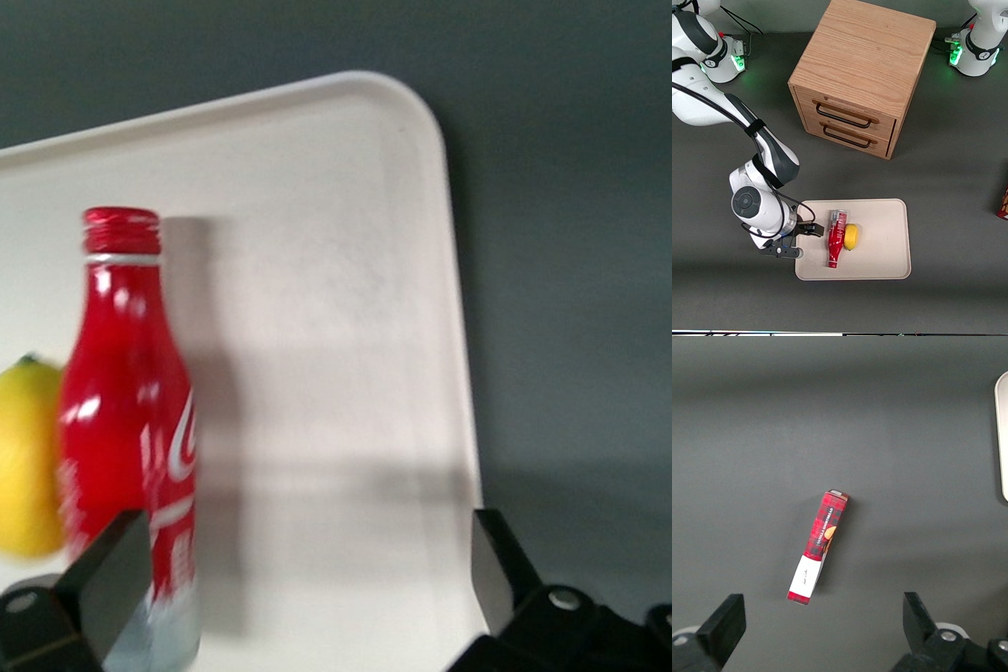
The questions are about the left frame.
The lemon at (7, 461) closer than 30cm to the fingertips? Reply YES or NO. YES.
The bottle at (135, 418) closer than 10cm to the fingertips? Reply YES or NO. YES.
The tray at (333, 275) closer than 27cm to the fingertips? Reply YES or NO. YES.
